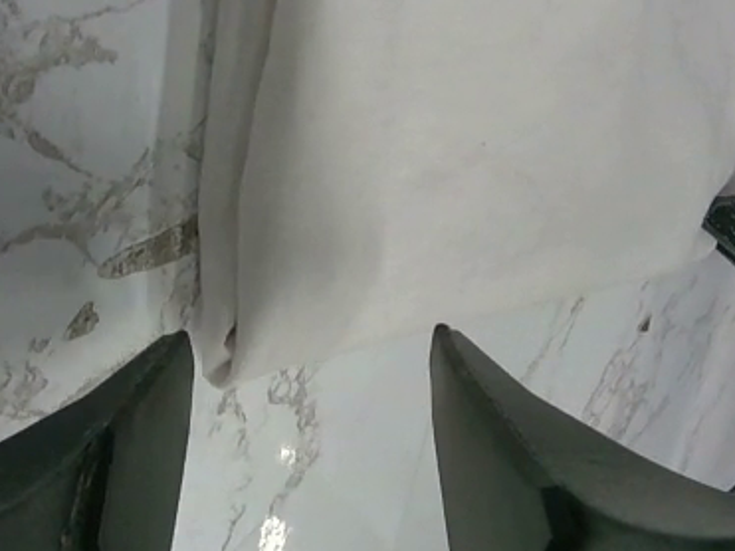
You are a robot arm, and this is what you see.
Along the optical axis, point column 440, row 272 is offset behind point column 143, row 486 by 3.5 in.
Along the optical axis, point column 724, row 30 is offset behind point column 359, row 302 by 2.9 in.
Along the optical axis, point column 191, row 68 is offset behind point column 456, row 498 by 0.8 in.
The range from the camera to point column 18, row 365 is 5.6 in.
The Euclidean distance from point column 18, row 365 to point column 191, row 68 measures 2.6 in.
